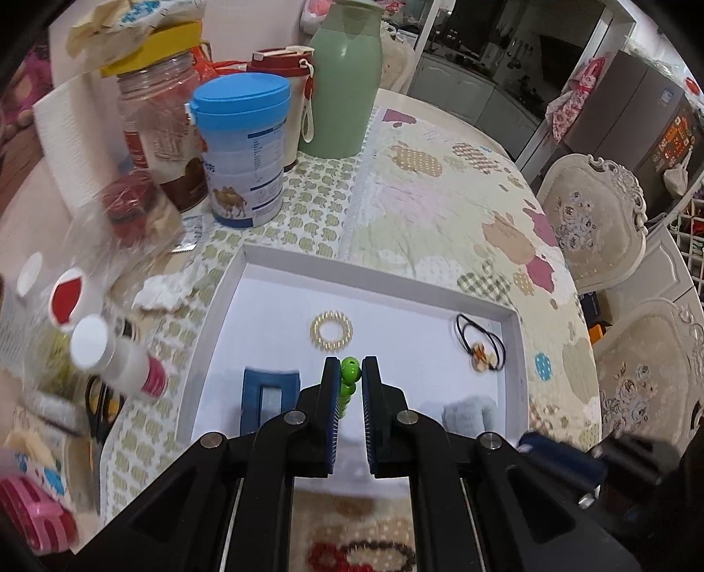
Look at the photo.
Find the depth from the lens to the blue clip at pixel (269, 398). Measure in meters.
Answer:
About 0.225 metres.
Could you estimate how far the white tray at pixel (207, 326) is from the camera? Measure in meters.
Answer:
About 0.219 metres.
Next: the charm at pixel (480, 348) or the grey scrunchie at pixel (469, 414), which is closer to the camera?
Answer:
The grey scrunchie.
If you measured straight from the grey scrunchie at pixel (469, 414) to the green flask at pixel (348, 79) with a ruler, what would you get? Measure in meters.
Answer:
About 0.439 metres.
